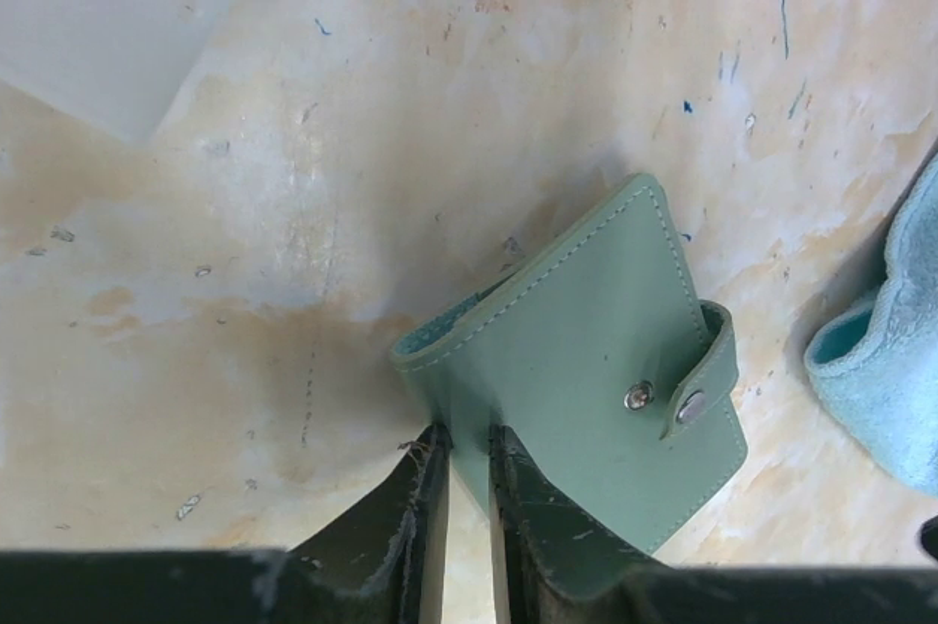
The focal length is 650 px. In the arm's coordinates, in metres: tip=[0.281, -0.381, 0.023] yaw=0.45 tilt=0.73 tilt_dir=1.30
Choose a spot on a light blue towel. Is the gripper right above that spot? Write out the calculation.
Light blue towel: at (919, 394)
Spot straight below the gripper: (466, 441)
Offset right in the picture ≈ 0.214 m
Offset up in the picture ≈ -0.033 m, ignoring height (the point only appears above the landing spot because of the viewpoint)
Picture right, in the arm's axes = (cos(yaw), sin(yaw)) = (cos(0.45), sin(0.45)) = (0.900, 0.435)
Picture up, in the arm's axes = (-sin(yaw), cos(yaw)) = (-0.435, 0.900)
Move = offset right × picture right + offset up × picture up = 0.214 × (0.900, 0.435) + (-0.033) × (-0.435, 0.900) = (0.207, 0.063) m
Goal = tip + move = (0.281, -0.381) + (0.207, 0.063) = (0.488, -0.318) m
Distance to move = √(0.207² + 0.063²) = 0.216 m
Lined up (within 0.02 m)? 0.216 ≥ 0.02, so no
